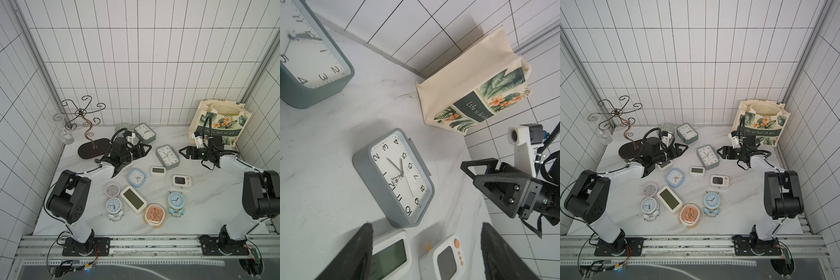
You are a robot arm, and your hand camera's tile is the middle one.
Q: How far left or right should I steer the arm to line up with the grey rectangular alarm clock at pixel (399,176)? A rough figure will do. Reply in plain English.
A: Best guess: 41 mm left.
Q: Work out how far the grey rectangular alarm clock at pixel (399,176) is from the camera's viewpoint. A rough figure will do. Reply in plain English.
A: About 279 mm.
